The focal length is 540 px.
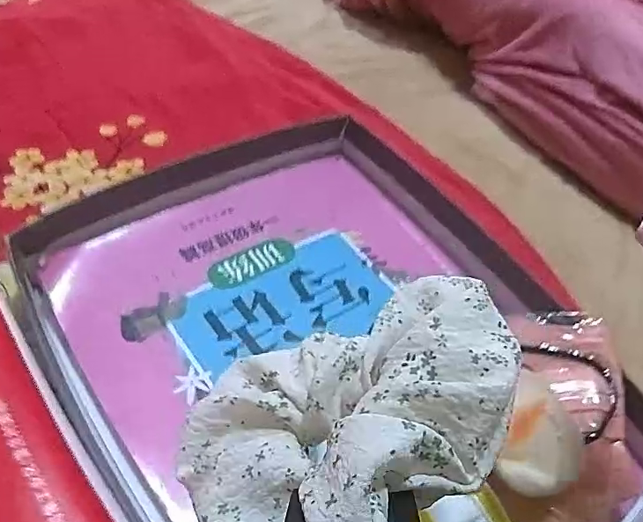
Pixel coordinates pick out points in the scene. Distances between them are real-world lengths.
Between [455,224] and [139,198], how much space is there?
0.591 ft

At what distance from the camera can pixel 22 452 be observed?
0.129 metres

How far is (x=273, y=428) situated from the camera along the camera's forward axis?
0.409ft

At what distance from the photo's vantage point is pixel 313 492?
9.9 cm

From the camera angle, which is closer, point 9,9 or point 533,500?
point 533,500

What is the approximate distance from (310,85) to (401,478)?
0.376m

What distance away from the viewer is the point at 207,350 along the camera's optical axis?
25.0 cm

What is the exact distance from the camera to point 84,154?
341 millimetres

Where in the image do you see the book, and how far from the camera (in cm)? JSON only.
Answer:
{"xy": [227, 291], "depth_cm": 27.6}

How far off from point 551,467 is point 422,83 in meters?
0.407

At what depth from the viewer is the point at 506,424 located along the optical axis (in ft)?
0.384

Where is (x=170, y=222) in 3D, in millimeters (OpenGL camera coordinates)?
(-84, 24, -298)

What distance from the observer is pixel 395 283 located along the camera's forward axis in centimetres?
29.8

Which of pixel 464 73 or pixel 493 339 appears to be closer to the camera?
pixel 493 339

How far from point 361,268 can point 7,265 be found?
201 mm

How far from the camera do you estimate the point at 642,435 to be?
23.9 cm

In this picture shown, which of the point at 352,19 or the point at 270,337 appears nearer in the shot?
the point at 270,337

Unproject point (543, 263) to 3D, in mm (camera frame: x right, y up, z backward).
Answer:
(137, 2, -320)
